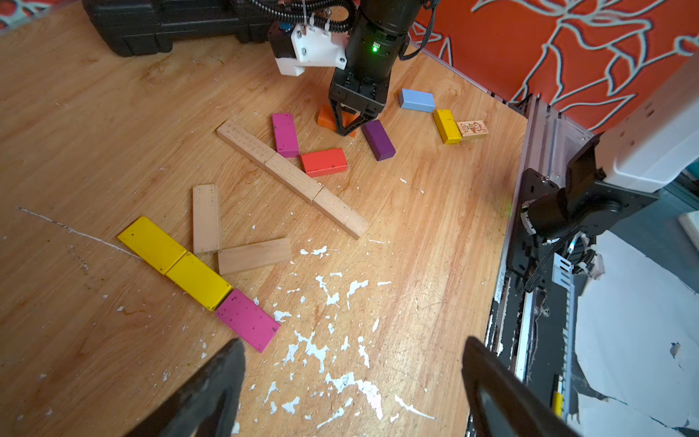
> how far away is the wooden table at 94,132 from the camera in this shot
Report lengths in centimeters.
Its depth is about 28.9 centimeters.
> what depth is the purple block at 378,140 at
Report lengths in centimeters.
About 37.7 centimeters.
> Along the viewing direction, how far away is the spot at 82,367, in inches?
Looks like 8.5 inches.
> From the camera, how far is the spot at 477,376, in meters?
Roughly 0.084 meters from the viewpoint.
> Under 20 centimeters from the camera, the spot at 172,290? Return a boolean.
False
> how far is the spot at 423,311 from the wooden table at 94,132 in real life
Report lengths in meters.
About 0.446 meters.
